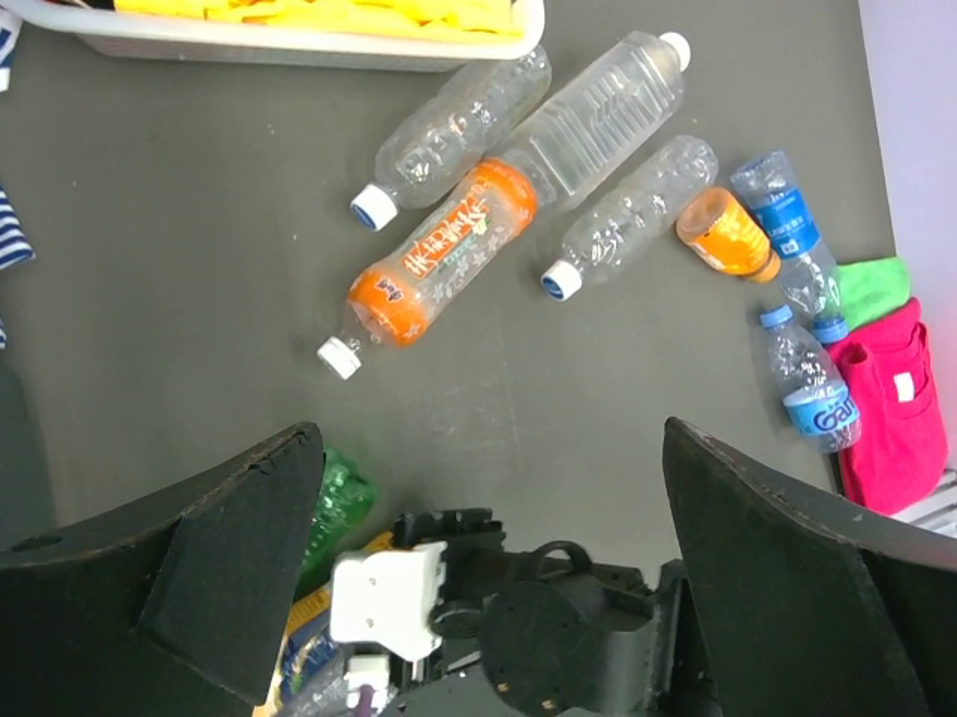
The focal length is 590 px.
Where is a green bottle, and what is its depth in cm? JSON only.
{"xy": [347, 496], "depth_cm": 44.3}
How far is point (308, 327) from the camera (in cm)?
46.0
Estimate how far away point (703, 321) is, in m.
0.62
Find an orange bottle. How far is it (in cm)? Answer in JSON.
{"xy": [715, 224], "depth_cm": 56.4}
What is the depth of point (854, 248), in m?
0.73
